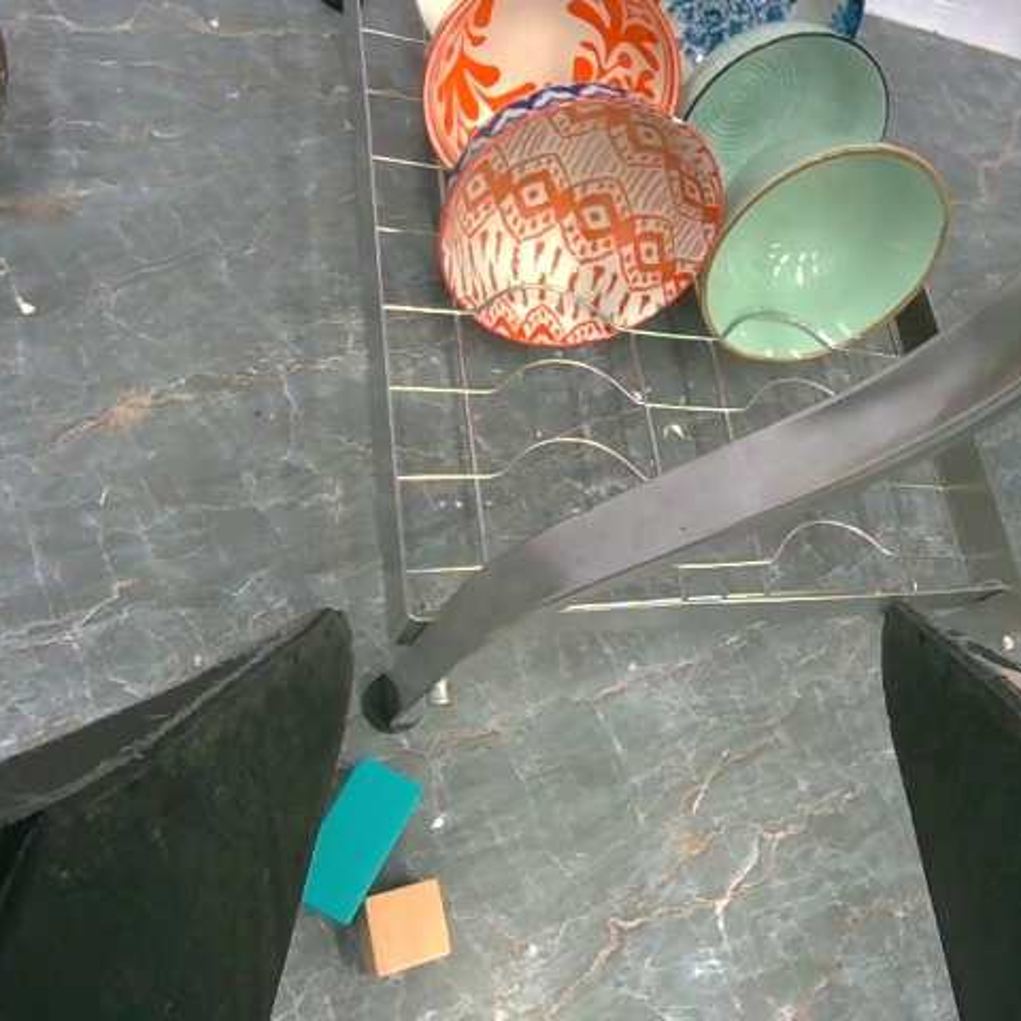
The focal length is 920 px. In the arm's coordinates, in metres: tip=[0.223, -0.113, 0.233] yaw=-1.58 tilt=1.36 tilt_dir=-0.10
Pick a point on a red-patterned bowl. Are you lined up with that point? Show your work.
Red-patterned bowl: pixel (513, 47)
Spot straight below the gripper: (381, 807)
Offset right in the picture ~ 0.010 m
Offset up in the picture ~ 0.313 m
Picture right, in the arm's axes = (cos(yaw), sin(yaw)) = (cos(-1.58), sin(-1.58)) = (-0.009, -1.000)
Picture up, in the arm's axes = (-sin(yaw), cos(yaw)) = (1.000, -0.009)
Move = offset right * picture right + offset up * picture up = 0.010 * (-0.009, -1.000) + 0.313 * (1.000, -0.009) = (0.313, -0.013) m
New position = tip + move = (0.223, -0.113) + (0.313, -0.013) = (0.536, -0.126) m
Distance to move = sqrt(0.313**2 + (-0.013)**2) = 0.313 m
Lined up (within 0.02 m)? 0.313 >= 0.02, so no
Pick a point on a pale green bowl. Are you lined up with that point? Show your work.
Pale green bowl: pixel (826, 249)
Spot straight below the gripper: (381, 807)
Offset right in the picture ~ 0.168 m
Offset up in the picture ~ 0.256 m
Picture right, in the arm's axes = (cos(yaw), sin(yaw)) = (cos(-1.58), sin(-1.58)) = (-0.009, -1.000)
Picture up, in the arm's axes = (-sin(yaw), cos(yaw)) = (1.000, -0.009)
Move = offset right * picture right + offset up * picture up = 0.168 * (-0.009, -1.000) + 0.256 * (1.000, -0.009) = (0.254, -0.170) m
New position = tip + move = (0.223, -0.113) + (0.254, -0.170) = (0.477, -0.283) m
Distance to move = sqrt(0.254**2 + (-0.170)**2) = 0.306 m
Lined up (within 0.02 m)? 0.306 >= 0.02, so no
